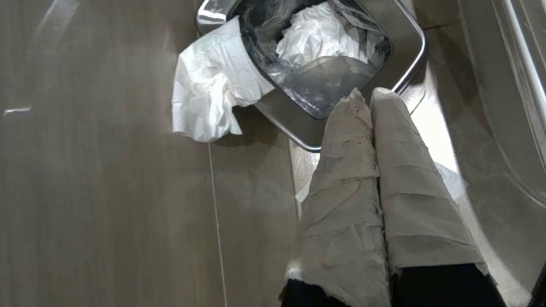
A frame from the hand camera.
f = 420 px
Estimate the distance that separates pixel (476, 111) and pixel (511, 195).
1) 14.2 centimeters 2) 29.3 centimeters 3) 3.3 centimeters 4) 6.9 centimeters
1)
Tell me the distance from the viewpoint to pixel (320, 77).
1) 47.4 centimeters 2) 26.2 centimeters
1)
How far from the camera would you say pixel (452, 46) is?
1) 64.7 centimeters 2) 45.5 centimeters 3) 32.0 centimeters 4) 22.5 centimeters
1)
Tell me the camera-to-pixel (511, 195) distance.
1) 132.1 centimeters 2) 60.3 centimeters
2)
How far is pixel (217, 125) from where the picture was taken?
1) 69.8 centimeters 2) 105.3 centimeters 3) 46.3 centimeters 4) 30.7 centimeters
3)
